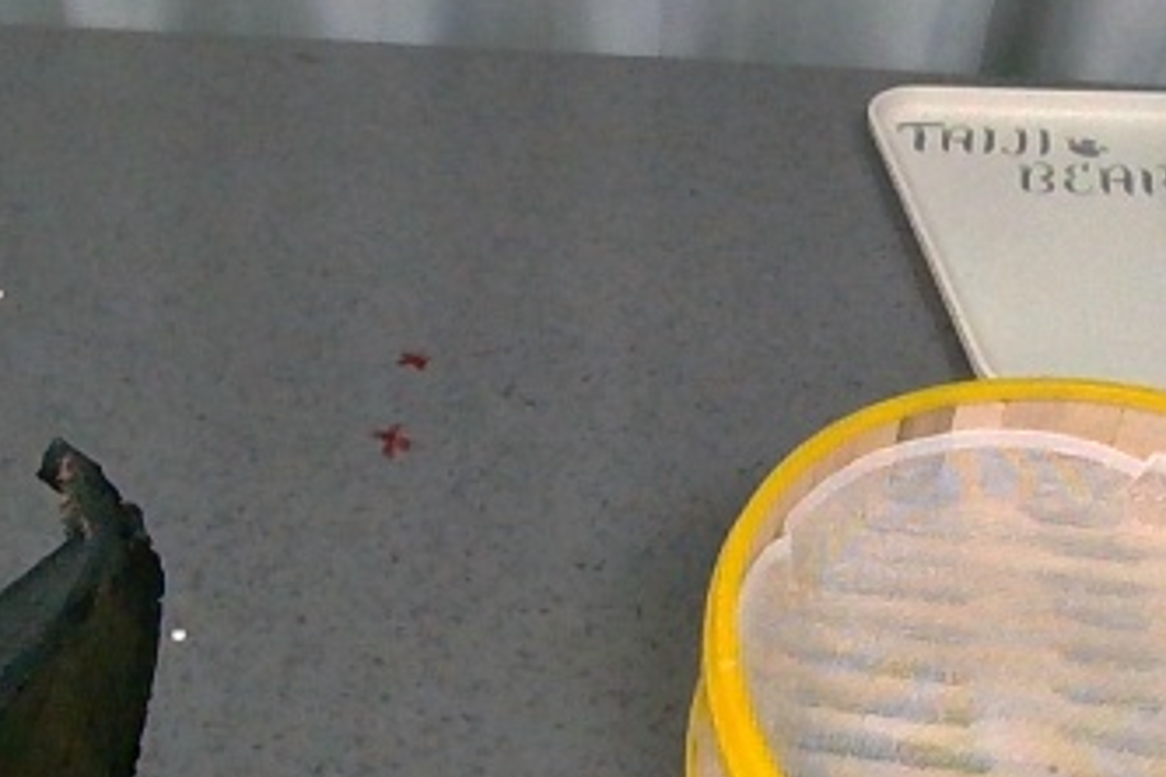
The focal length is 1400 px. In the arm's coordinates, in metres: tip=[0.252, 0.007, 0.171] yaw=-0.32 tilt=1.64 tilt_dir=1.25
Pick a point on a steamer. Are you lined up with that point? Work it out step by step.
Steamer: at (1076, 757)
Where the gripper would land if lowered vertically: below the image
Gap right in the image ≈ 0.119 m
Gap up in the image ≈ 0.181 m
Image right, in the arm's axes = (cos(yaw), sin(yaw)) = (cos(-0.32), sin(-0.32)) = (0.949, -0.315)
Image up, in the arm's axes = (-sin(yaw), cos(yaw)) = (0.315, 0.949)
Move = gap right × image right + gap up × image up = 0.119 × (0.949, -0.315) + 0.181 × (0.315, 0.949) = (0.170, 0.134) m
Goal = tip + move = (0.252, 0.007) + (0.170, 0.134) = (0.422, 0.141) m
Distance to move = √(0.170² + 0.134²) = 0.216 m
Lined up (within 0.02 m)? 0.216 ≥ 0.02, so no
